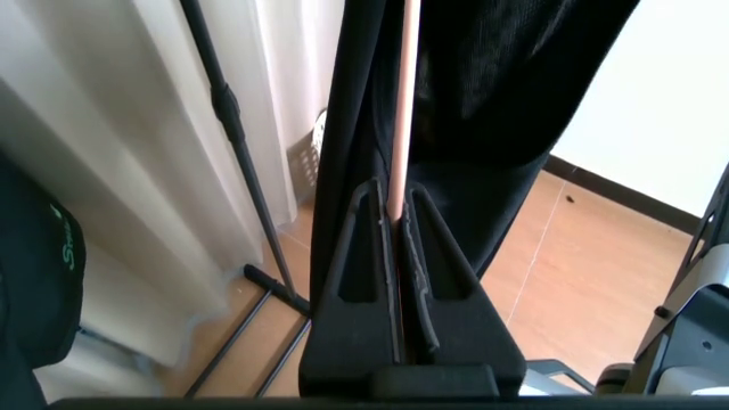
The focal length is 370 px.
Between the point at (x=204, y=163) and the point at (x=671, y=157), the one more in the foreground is the point at (x=204, y=163).
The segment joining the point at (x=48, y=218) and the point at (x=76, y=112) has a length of 15 centimeters.
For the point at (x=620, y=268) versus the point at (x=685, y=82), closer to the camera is the point at (x=685, y=82).
